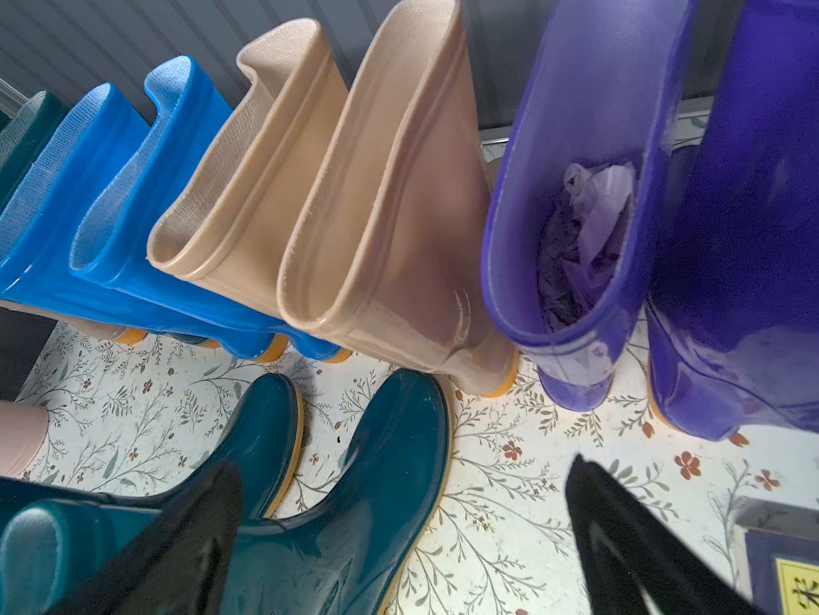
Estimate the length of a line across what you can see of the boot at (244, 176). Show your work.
Physical size ≈ 15.4 cm
Endpoints: (210, 290), (292, 21)
Size in pixels = √((292 - 210)² + (290 - 21)²) = 281 px
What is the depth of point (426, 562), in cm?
32.2
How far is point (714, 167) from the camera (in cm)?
18.7
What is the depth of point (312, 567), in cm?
23.6
